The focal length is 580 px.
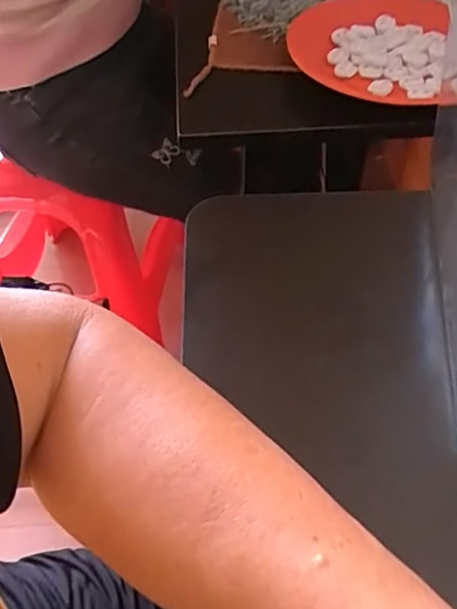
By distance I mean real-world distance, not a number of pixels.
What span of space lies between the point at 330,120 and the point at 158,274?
0.81 meters

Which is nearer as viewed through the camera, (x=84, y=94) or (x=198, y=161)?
(x=84, y=94)

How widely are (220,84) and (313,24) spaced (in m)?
0.12

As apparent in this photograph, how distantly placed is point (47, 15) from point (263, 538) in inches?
28.74

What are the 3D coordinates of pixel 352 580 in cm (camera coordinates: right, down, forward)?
(4.1, 9.0, 19.4)

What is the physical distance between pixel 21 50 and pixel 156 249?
0.55m

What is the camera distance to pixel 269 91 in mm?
531

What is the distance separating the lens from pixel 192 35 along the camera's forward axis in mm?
978

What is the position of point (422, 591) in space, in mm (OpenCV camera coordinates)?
(64, 95, 196)

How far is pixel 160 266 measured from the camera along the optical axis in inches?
49.11

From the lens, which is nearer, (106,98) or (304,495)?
(304,495)

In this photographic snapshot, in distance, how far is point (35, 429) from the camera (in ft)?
0.85

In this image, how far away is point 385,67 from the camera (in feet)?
1.72

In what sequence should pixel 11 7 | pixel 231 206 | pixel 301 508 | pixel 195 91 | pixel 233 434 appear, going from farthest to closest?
pixel 11 7
pixel 195 91
pixel 231 206
pixel 233 434
pixel 301 508

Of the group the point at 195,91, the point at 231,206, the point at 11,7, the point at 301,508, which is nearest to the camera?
the point at 301,508

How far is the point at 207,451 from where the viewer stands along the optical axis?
23.3 centimetres

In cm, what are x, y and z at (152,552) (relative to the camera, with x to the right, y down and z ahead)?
(-2.9, 9.4, 22.6)

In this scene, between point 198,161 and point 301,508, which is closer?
point 301,508

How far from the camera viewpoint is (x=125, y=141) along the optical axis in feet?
2.62

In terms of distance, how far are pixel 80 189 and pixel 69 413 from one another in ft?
2.17

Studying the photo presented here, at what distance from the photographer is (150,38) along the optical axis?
0.79 m

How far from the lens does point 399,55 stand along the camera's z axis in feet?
1.76
